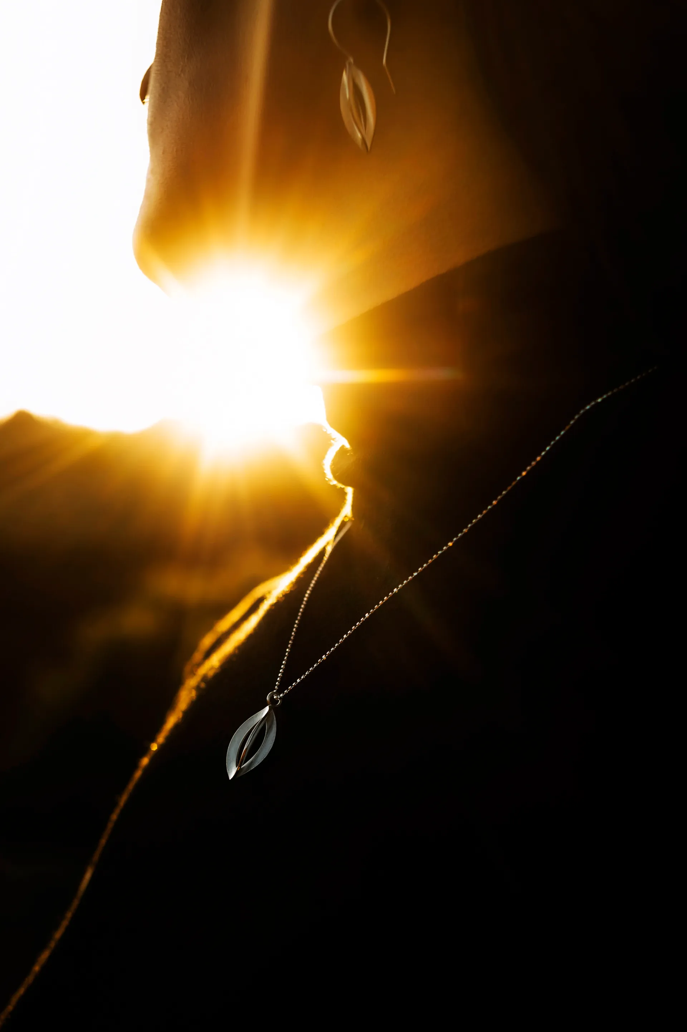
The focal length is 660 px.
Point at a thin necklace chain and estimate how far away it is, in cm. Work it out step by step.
Pixel: (277, 694)
Opposite edges: (267, 697), (654, 365)
Apparent size = √((654 - 267)² + (697 - 365)²) = 510 px
Physical size ≈ 14.8 cm
Distance = focal length × physical size / apparent size = 660 × 14.8 / 510 = 19.2 cm
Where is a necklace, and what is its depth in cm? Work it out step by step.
Pixel: (273, 697)
Opposite edges: (227, 749), (654, 365)
Apparent size = √((654 - 227)² + (749 - 365)²) = 574 px
Physical size ≈ 15.7 cm
Distance = focal length × physical size / apparent size = 660 × 15.7 / 574 = 18.1 cm
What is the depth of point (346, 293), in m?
0.194
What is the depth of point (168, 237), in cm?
21.9
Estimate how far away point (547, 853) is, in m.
0.127
